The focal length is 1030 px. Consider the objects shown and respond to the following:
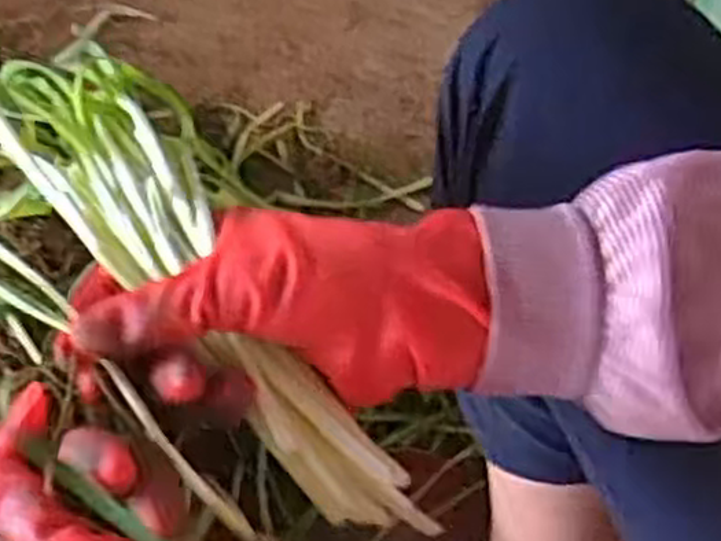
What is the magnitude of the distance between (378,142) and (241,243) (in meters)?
0.654

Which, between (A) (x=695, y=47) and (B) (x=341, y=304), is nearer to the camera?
(B) (x=341, y=304)

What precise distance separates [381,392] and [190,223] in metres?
0.090

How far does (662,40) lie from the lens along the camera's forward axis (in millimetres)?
433

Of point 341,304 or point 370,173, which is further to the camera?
point 370,173

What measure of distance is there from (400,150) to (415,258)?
65.5 centimetres

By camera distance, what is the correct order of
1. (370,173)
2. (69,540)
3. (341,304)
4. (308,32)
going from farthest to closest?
(308,32), (370,173), (341,304), (69,540)

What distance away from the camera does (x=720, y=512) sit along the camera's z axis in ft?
1.402

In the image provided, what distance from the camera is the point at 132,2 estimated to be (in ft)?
3.573

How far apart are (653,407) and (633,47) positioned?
0.159 meters

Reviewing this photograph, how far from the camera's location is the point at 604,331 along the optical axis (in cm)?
34.8

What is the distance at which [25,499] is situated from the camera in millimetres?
310

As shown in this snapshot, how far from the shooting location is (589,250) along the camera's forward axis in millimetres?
353

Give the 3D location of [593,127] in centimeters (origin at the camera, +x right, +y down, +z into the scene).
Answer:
(9.4, -5.8, 42.8)

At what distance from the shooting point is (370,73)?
104.3cm

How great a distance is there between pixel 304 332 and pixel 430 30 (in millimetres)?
797

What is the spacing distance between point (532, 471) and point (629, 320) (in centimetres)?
21.0

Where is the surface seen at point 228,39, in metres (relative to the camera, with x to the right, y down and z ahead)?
(-0.136, -0.238, 1.056)

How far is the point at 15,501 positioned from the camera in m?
0.310

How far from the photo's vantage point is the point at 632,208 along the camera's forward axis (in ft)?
1.156

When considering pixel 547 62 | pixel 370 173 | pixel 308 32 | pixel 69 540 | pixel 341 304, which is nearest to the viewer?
pixel 69 540

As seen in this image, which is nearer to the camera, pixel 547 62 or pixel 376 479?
pixel 376 479

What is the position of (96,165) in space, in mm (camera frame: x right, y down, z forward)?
(-97, -39, 376)
